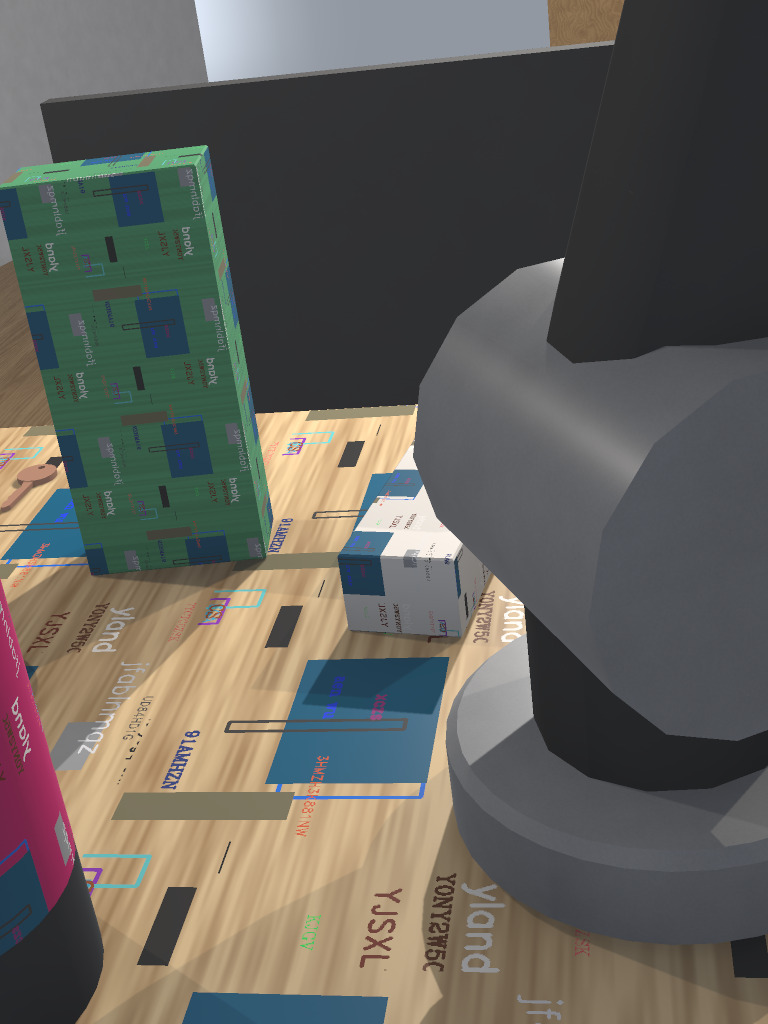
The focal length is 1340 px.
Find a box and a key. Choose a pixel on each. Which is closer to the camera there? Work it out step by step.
Box: pixel (141, 357), depth ~ 58.5 cm
Key: pixel (29, 481), depth ~ 73.8 cm
Depths: 58.5 < 73.8
Closer: box
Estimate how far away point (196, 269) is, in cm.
56.7
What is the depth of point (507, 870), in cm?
40.3
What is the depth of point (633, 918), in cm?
38.0
